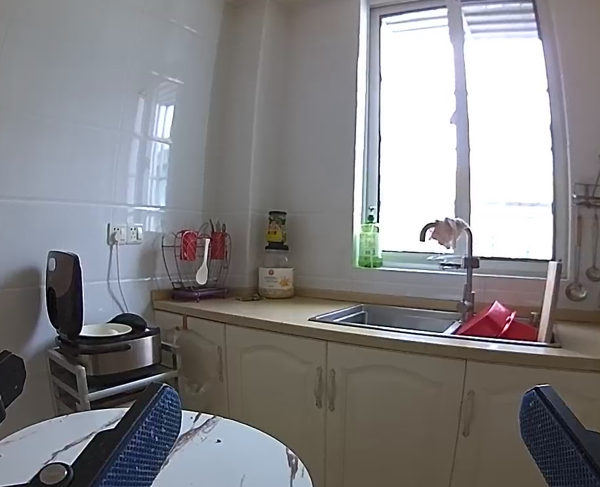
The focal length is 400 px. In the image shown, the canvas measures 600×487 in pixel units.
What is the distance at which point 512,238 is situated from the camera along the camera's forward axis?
1.343 m

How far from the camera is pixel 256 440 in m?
0.579

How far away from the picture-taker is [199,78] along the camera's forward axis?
167.1cm

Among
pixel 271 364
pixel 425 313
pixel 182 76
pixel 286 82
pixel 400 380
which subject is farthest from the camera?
pixel 286 82

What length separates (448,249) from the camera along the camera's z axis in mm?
1362

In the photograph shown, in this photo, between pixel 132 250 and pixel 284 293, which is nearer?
pixel 132 250

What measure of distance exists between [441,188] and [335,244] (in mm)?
474

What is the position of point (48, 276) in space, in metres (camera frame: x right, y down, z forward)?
(-0.741, 0.080, 1.022)

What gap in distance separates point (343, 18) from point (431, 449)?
173.2 centimetres

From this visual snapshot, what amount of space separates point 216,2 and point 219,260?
126.4 cm

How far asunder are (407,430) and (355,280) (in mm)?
713

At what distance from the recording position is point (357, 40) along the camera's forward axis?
1603mm

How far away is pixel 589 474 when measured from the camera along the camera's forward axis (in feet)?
0.200

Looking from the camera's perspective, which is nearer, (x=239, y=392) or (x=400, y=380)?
(x=400, y=380)

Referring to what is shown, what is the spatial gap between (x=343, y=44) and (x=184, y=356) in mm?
1426

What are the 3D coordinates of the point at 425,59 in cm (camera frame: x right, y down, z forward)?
(51.1, -79.7, 154.9)

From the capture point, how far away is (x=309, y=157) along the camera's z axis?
5.530 feet

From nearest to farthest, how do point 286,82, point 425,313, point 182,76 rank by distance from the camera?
1. point 425,313
2. point 182,76
3. point 286,82

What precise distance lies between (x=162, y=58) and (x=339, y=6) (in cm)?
82.6

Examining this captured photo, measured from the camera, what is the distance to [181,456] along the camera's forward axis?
0.510 meters

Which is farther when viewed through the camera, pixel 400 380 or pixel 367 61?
pixel 367 61

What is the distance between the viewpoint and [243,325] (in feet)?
3.999

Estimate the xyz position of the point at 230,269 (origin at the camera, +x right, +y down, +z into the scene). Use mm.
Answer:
(-287, 105, 1658)
